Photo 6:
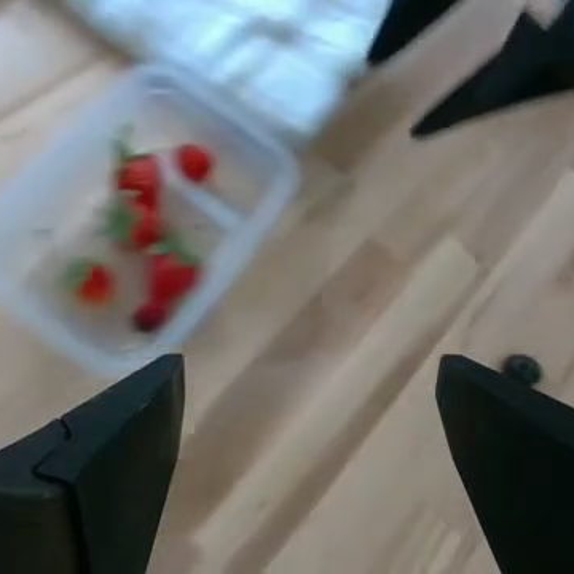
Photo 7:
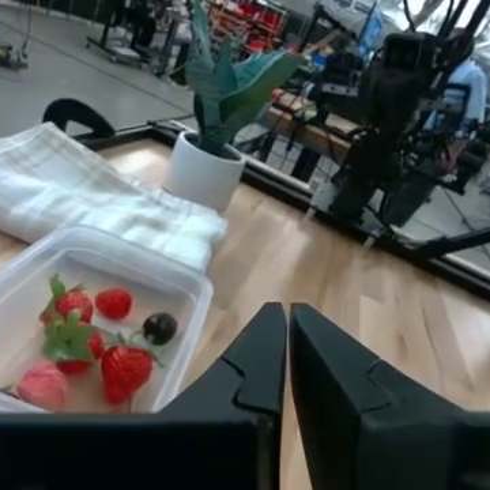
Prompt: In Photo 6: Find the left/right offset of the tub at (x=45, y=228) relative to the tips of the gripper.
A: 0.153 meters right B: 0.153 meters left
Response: B

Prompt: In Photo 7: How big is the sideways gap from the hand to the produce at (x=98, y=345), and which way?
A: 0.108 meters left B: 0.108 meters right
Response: A

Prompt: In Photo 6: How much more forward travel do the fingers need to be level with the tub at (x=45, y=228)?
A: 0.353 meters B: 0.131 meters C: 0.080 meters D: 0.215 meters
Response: D

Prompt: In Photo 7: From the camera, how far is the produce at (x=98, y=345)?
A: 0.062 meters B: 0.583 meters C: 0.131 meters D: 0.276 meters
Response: D

